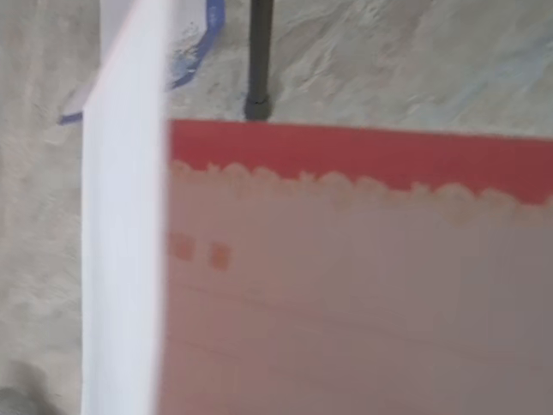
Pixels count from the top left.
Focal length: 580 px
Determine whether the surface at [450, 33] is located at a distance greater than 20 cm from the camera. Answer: yes
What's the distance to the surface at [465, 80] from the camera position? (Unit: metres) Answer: 0.402 m
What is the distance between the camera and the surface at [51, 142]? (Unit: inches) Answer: 20.8 in
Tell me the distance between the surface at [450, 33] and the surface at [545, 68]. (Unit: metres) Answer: 0.054 m
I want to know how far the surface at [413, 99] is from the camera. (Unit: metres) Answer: 0.411 m
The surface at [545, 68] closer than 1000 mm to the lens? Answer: yes
